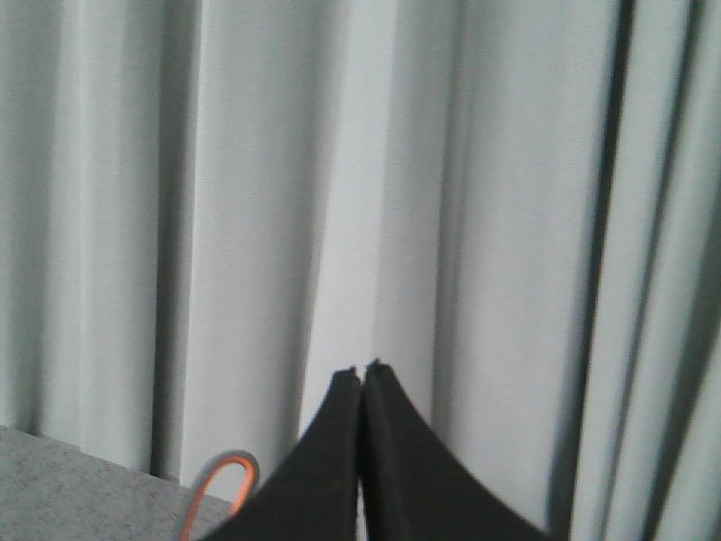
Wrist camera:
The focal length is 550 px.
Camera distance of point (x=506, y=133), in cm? 43.2 centimeters
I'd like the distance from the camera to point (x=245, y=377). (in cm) 51.1 centimeters
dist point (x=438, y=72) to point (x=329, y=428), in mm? 370 millimeters
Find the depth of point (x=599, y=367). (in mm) 421 millimeters
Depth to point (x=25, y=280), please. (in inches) 22.7 inches
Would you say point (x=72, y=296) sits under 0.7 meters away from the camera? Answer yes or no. Yes
